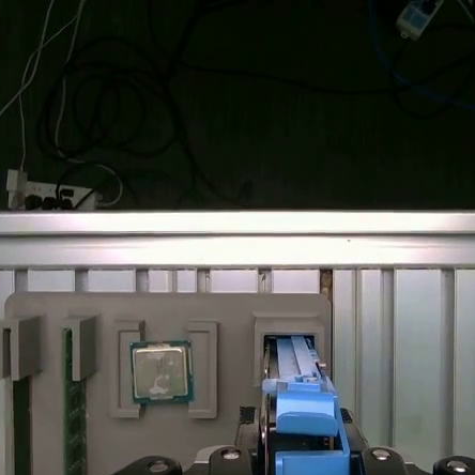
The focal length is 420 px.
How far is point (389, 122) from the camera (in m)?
1.116
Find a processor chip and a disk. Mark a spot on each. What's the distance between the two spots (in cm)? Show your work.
Processor chip: pixel (162, 373), depth ≈ 25.5 cm
Disk: pixel (301, 423), depth ≈ 12.3 cm
Offset across the image ≈ 7.8 cm
Depth offset = 25.5 - 12.3 = 13.2 cm
Total distance = sqrt(offset across the image^2 + depth offset^2) = sqrt(7.8^2 + 13.2^2) = 15.3 cm
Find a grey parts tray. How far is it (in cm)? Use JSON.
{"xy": [221, 311], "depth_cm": 26.5}
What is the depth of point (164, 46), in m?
1.107
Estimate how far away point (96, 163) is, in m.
1.112
